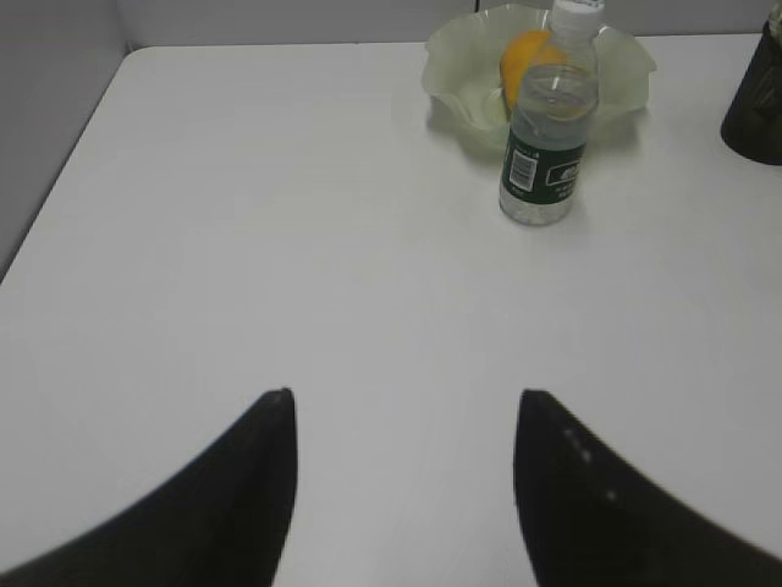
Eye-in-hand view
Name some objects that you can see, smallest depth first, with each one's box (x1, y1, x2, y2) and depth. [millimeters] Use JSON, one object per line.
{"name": "clear plastic water bottle", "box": [500, 0, 605, 225], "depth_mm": 409}
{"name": "orange fruit", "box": [500, 31, 566, 110], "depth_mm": 565}
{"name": "pale green bowl", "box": [423, 4, 656, 150], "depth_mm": 596}

